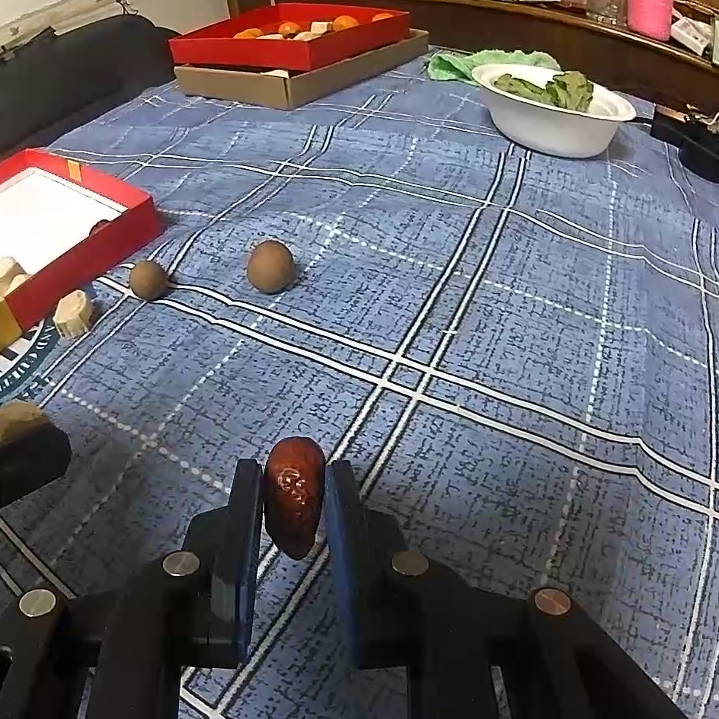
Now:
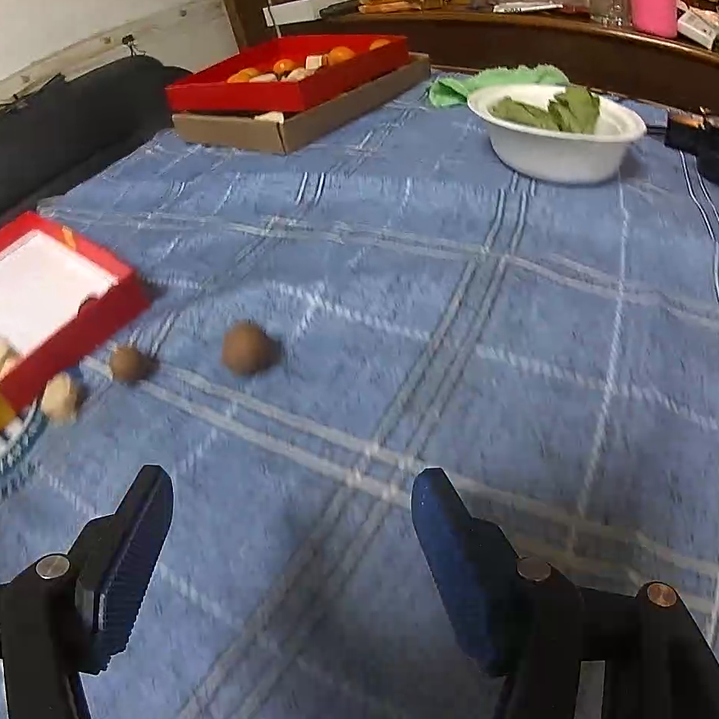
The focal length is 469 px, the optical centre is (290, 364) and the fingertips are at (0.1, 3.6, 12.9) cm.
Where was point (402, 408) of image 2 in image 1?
[420, 325]
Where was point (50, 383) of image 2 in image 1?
[61, 301]
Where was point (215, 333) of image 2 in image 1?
[235, 255]
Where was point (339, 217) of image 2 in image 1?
[347, 164]
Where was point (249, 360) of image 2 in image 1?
[275, 278]
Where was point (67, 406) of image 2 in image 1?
[82, 319]
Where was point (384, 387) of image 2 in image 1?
[402, 306]
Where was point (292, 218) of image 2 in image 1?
[302, 163]
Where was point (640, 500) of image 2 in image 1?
[637, 415]
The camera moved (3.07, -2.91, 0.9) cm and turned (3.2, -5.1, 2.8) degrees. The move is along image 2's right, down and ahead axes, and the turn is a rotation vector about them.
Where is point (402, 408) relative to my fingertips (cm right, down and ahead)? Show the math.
Match in image 1: (420, 325)
Lens distortion: small
Corrected for the turn = (420, 325) rotated by (-3.2, 5.1, -2.8) degrees = (464, 343)
Parallax in y = 343 - 408 = -65 px
Pixels from centre = 343 - 364 = -21 px
Depth = (focal length * move down - pixels from centre * move ahead) / parallax = (469 * (-2.91) - (-21) * 0.9) / (-65) = (-1364.79 - (-18.9)) / (-65) = -1345.89 / (-65) = 20.7 cm
Right of the camera: about 5.1 cm
Down from the camera: about 2.0 cm
From the fingertips = (right, down, depth) - fingertips = (5.1, 2.0, 20.7) - (0.1, 3.6, 12.9) = (5.0, -1.6, 7.8) cm
Between the fingers? no
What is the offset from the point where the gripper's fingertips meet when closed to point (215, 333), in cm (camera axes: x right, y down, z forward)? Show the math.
Match in image 1: (235, 255)
Lens distortion: small
Corrected for the turn = (235, 255) rotated by (-3.2, 5.1, -2.8) degrees = (273, 285)
Parallax in x = 273 - 215 = 58 px
Pixels from centre = 273 - 290 = -17 px
Depth = (focal length * move right - pixels from centre * move ahead) / parallax = (469 * 3.07 - (-17) * 0.9) / 58 = (1439.83 - (-15.3)) / 58 = 1455.13 / 58 = 25.1 cm
Right of the camera = (x - centre x) * depth / focal length = (215 - 290) * 25.1 / 469 = -4.0 cm
Down from the camera = (y - centre y) * depth / focal length = (333 - 364) * 25.1 / 469 = -1.7 cm
From the fingertips = (right, down, depth) - fingertips = (-4.0, -1.7, 25.1) - (0.1, 3.6, 12.9) = (-4.1, -5.3, 12.2) cm
Between the fingers? no
